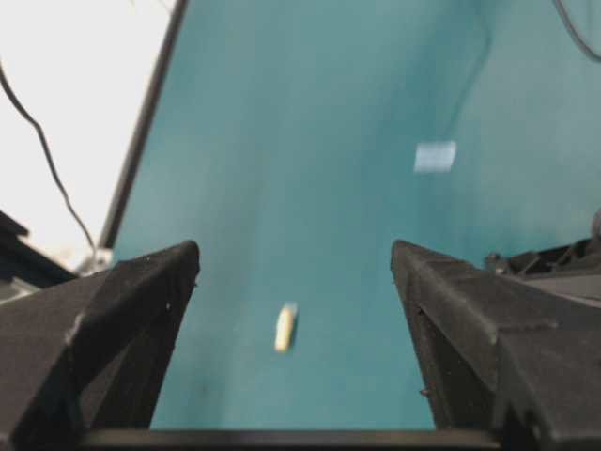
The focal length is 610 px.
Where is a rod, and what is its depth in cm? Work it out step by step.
Pixel: (286, 327)
Endpoints: (284, 352), (288, 302)
Size in pixels = √((288 - 284)² + (352 - 302)²) = 50 px
Real size ≈ 3.3 cm
Distance from the camera = focal length · real size / size in pixels = 610 · 3.3 / 50 = 40.3 cm
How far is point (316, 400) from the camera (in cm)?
38.4
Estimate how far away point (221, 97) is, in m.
0.47
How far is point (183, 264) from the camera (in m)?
0.15
